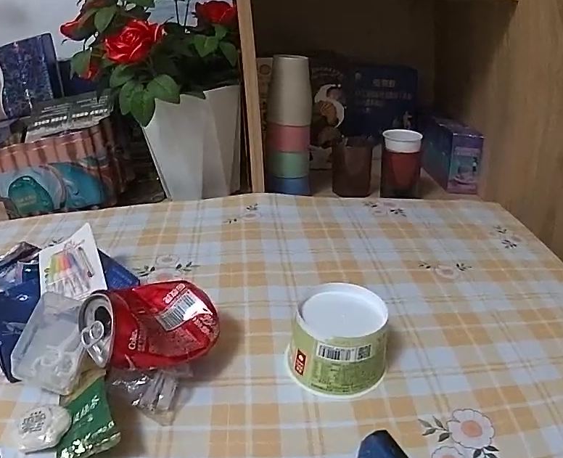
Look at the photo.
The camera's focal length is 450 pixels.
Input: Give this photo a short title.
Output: Crushed can and tub on a checked table
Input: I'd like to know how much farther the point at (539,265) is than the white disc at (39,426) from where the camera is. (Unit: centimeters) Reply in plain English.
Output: The additional distance from the camera to the point at (539,265), beyond the white disc at (39,426), is 26.6cm.
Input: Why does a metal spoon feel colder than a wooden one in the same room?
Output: Metal conducts heat away from your hand faster than wood does.
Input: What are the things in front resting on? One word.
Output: Tablecloth
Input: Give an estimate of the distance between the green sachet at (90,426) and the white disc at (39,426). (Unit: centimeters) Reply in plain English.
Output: As the crow flies, the green sachet at (90,426) to the white disc at (39,426) is 4.1cm.
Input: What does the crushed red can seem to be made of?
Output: Thin metal, likely aluminium
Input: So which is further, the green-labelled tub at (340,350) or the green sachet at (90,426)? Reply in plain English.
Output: Looking at the green-labelled tub at (340,350) and the green sachet at (90,426), the one further back is the green-labelled tub.
